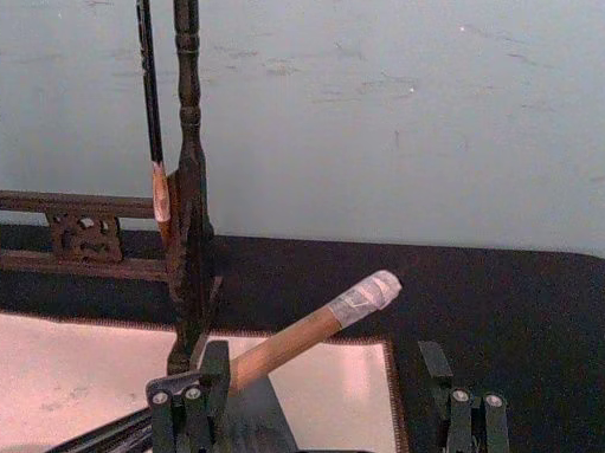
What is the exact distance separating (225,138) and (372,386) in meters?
0.26

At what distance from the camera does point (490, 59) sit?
393 mm

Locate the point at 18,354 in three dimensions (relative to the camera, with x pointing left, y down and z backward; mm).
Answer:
(194, 87, -318)

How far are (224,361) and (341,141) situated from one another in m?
0.32

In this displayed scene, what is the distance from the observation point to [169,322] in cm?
35.3

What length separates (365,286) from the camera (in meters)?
0.21

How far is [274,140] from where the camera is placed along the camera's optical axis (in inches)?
17.30

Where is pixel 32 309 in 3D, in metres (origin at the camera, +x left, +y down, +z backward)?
(0.207, 0.064, -0.357)

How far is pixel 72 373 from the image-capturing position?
0.31 metres

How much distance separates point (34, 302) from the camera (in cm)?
36.4

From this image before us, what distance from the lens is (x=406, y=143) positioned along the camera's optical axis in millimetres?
432

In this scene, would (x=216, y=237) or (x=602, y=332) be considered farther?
(x=216, y=237)

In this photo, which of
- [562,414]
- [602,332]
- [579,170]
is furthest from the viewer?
[579,170]

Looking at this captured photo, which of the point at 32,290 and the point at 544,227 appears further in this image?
the point at 544,227

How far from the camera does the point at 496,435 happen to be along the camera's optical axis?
0.12 meters

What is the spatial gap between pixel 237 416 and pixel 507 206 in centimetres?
34.6

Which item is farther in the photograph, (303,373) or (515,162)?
(515,162)

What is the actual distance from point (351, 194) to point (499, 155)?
14.2 centimetres

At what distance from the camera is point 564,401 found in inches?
11.85

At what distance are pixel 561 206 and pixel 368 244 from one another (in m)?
0.19

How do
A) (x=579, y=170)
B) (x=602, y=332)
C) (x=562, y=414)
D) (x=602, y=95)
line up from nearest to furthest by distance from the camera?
(x=562, y=414) → (x=602, y=332) → (x=602, y=95) → (x=579, y=170)

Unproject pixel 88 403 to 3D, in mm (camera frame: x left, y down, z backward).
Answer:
(131, 109, -287)

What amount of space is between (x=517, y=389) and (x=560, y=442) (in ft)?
0.13
